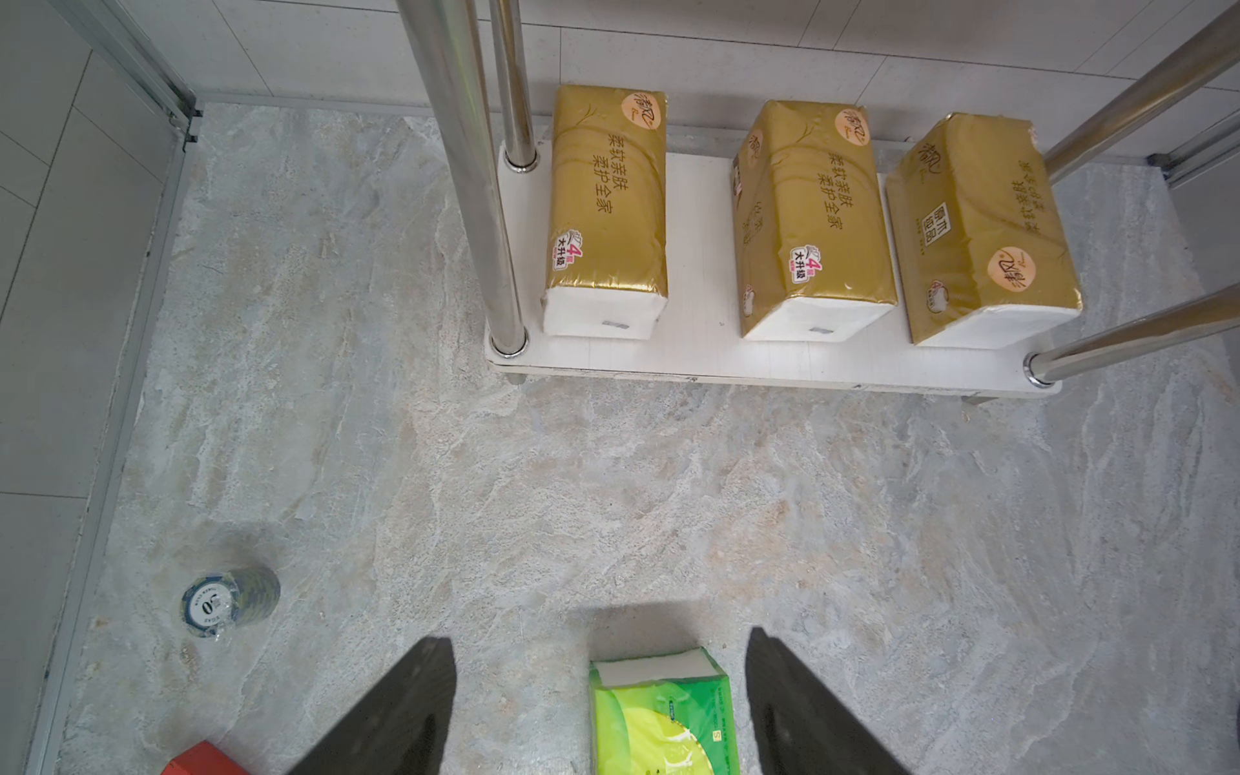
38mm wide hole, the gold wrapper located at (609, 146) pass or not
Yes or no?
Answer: no
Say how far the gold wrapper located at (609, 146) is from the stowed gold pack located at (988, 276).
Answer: around 276mm
